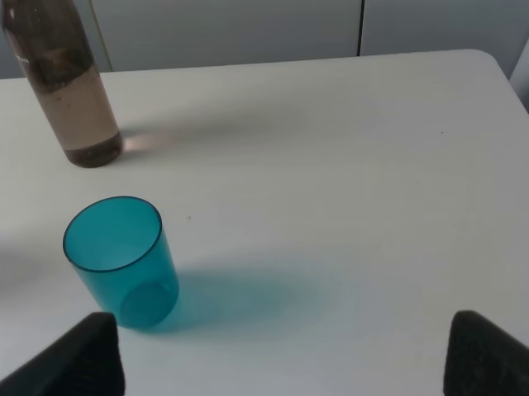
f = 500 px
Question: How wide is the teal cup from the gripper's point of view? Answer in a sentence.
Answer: I'd estimate 64 millimetres.

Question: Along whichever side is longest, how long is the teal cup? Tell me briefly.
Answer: close to 107 millimetres

